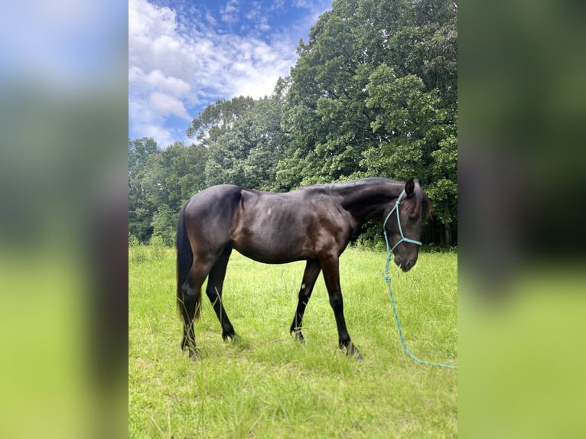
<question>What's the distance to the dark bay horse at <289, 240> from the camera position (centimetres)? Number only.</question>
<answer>259.4</answer>
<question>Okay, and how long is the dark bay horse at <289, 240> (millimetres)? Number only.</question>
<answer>2110</answer>
